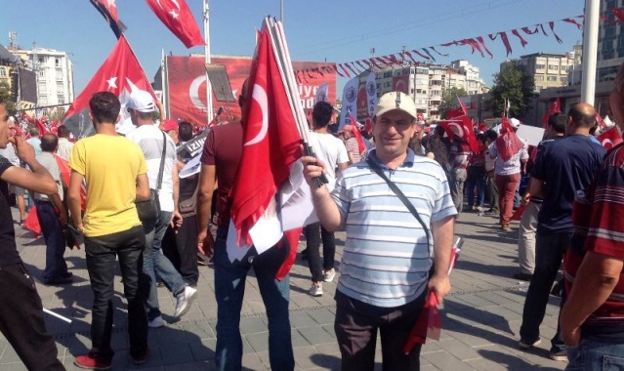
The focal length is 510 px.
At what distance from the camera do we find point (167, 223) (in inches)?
194

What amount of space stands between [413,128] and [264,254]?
3.75ft

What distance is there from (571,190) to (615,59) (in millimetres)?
72500

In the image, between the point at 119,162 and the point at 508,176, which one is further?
the point at 508,176

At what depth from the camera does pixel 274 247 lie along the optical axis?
3.02m

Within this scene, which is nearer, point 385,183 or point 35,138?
point 385,183

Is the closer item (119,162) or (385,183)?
(385,183)

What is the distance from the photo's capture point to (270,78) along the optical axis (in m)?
2.51

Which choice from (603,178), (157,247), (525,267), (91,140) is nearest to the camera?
(603,178)

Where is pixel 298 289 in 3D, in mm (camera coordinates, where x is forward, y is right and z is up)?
(5742, -155, -1176)

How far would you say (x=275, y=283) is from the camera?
3088 millimetres

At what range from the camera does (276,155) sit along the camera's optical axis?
2.58 meters

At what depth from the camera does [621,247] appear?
5.28 ft

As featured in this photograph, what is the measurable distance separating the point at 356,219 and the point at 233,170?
1005 mm

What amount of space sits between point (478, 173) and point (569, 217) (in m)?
8.64

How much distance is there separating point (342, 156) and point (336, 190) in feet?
9.44

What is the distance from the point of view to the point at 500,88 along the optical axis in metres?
66.9

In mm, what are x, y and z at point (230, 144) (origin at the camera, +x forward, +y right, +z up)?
(3166, -505, 259)

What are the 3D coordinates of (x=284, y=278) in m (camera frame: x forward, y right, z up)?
(3.11, -0.17, -0.57)

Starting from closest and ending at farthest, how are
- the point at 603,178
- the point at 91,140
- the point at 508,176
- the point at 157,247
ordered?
the point at 603,178, the point at 91,140, the point at 157,247, the point at 508,176

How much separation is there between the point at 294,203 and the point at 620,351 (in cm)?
157

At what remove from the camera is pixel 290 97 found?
236 cm

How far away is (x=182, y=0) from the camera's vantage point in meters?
8.77
